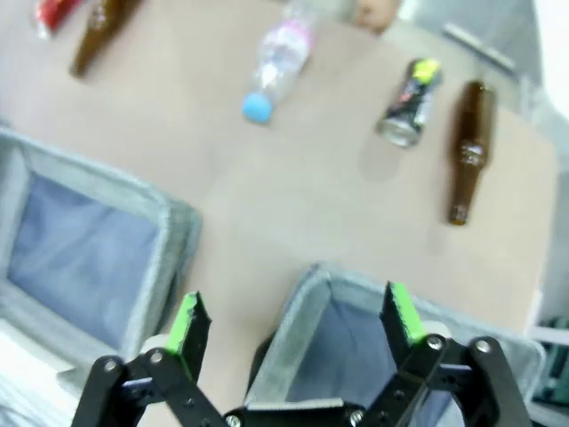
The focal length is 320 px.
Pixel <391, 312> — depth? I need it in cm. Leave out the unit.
12.4
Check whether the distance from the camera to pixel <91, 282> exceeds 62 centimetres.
No.
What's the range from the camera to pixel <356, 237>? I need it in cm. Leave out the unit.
35.9
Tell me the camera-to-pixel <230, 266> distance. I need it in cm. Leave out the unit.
34.9
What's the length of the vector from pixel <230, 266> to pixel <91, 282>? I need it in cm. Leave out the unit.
17.5
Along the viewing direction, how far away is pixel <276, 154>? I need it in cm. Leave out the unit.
36.6
